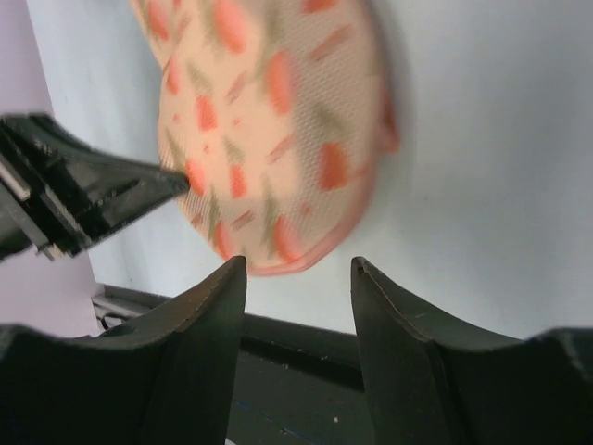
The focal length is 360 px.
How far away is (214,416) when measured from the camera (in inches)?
3.76

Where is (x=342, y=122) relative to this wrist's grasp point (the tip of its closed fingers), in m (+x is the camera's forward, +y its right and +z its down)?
(0.026, 0.021, -0.062)

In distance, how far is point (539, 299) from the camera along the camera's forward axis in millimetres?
163

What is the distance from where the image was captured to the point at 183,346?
7.1cm

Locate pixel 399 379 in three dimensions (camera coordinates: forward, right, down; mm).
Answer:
(76, 21, 35)

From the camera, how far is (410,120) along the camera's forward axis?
189 millimetres

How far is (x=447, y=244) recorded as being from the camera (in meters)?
0.188

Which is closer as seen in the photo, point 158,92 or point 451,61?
point 451,61

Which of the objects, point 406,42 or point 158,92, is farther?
point 158,92

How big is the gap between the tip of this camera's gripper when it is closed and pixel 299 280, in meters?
0.133

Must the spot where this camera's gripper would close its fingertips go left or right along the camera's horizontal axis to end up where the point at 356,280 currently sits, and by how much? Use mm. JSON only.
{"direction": "right", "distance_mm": 21}

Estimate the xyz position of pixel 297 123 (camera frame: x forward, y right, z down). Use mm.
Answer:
(184, -2, -47)

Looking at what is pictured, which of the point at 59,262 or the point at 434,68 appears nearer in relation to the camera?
the point at 434,68

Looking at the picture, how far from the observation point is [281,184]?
0.665 feet

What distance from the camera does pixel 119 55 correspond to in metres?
0.417

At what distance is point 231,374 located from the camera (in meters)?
0.118

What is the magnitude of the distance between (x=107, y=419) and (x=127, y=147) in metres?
0.458

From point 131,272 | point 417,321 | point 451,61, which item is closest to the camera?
point 417,321

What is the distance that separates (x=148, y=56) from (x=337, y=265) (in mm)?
294

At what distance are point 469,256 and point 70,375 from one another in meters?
0.178

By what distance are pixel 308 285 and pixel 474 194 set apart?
140 millimetres

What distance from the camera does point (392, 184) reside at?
8.01 inches

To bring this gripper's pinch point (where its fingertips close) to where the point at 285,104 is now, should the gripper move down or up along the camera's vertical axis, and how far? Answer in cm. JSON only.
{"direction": "up", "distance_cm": 7.4}

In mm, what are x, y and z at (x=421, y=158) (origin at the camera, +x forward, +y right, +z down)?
(189, 62, -30)

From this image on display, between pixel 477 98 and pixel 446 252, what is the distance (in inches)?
2.99

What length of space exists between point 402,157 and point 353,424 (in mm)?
196

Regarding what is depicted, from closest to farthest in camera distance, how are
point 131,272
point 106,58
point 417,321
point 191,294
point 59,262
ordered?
point 417,321 → point 191,294 → point 106,58 → point 131,272 → point 59,262
